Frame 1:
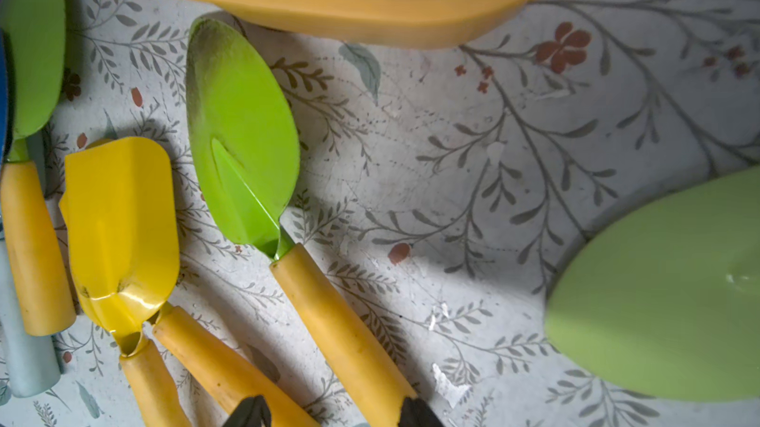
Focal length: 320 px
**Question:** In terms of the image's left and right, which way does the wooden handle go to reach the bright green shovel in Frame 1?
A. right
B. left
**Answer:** B

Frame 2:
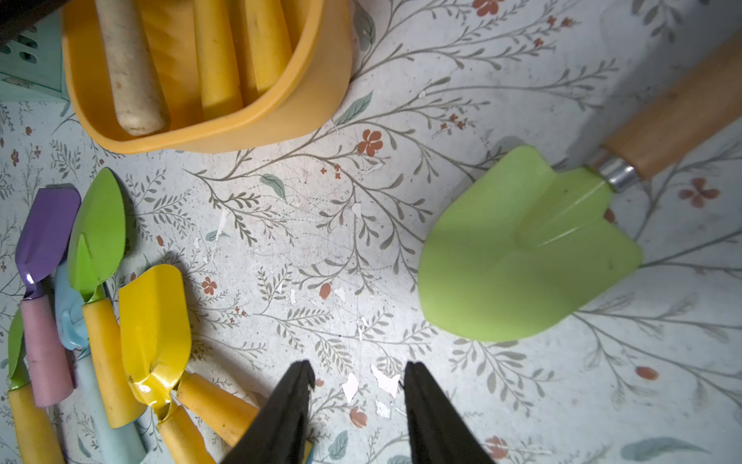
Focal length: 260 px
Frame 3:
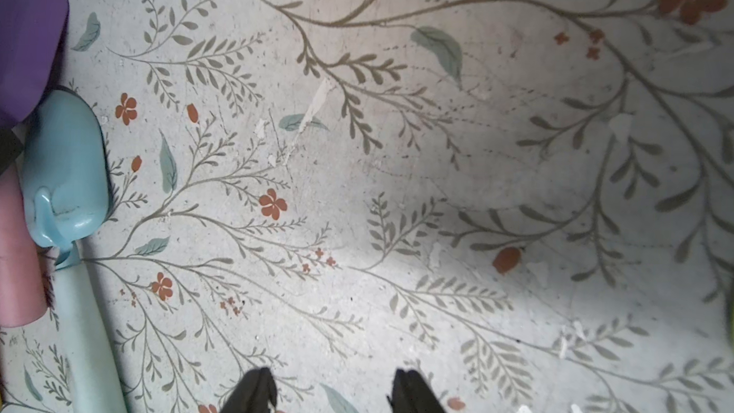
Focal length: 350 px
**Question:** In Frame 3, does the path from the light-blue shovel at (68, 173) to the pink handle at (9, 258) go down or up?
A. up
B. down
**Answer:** B

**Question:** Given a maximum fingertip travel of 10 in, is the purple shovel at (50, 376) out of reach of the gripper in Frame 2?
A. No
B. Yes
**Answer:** B

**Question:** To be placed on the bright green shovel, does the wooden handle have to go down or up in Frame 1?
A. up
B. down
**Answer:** A

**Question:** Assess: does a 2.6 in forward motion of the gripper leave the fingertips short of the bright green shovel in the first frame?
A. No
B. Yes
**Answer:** B

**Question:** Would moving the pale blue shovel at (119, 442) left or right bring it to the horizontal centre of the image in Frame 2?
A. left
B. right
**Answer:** B

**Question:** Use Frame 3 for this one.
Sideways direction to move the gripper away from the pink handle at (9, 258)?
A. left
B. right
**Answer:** B

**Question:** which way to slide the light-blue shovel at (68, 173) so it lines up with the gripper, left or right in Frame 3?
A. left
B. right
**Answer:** B

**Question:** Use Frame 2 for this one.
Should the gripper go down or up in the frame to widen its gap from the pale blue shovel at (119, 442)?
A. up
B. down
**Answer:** A

